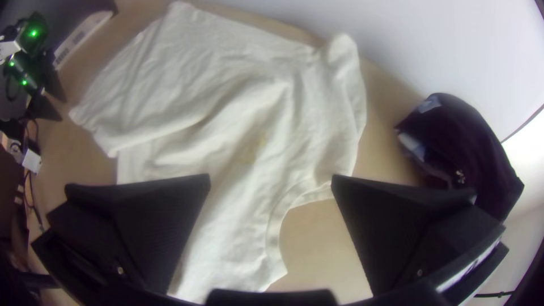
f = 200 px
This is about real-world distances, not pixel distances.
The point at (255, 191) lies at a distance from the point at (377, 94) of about 29 cm.
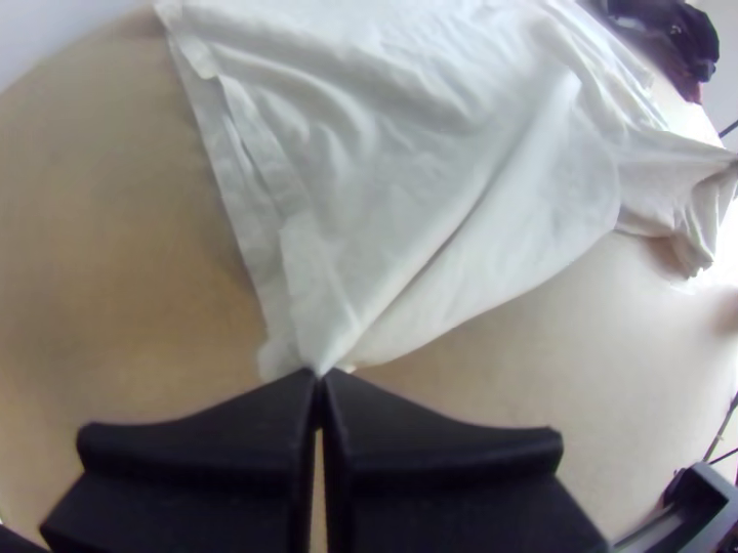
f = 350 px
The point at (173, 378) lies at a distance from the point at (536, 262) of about 25 cm.
